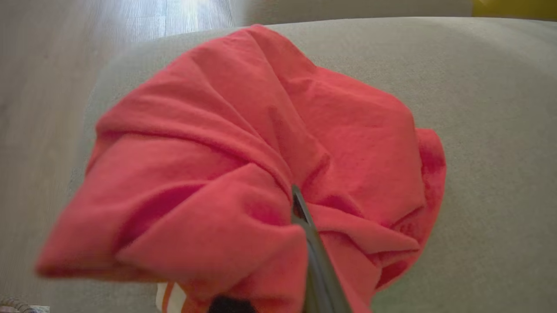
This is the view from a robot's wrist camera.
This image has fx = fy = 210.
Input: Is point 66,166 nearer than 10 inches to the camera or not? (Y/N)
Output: N
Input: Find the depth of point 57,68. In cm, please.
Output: Depth: 72.7 centimetres.
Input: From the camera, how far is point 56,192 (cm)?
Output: Depth: 50.4 centimetres.
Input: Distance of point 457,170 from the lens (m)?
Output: I'd say 0.194 metres.
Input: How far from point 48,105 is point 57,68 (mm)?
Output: roughly 187 millimetres
